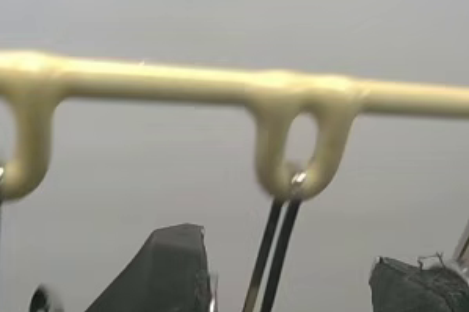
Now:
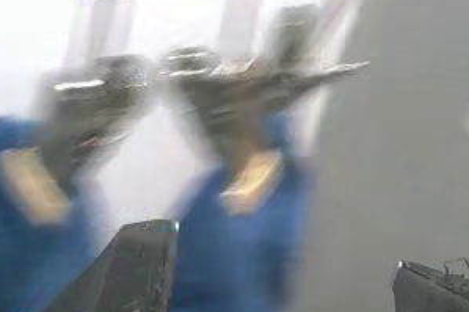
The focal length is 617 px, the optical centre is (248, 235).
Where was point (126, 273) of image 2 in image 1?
on the gripper
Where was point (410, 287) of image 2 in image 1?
on the gripper
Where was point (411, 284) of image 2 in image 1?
on the gripper
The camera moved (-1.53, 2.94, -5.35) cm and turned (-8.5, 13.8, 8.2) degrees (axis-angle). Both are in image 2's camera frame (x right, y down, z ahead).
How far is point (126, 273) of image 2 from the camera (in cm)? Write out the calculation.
Match in image 1: it moves with the camera, so can't triangulate
Depth by eye ≈ 8.0 cm
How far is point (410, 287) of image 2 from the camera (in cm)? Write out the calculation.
Match in image 1: it moves with the camera, so can't triangulate
Depth by eye ≈ 10.0 cm
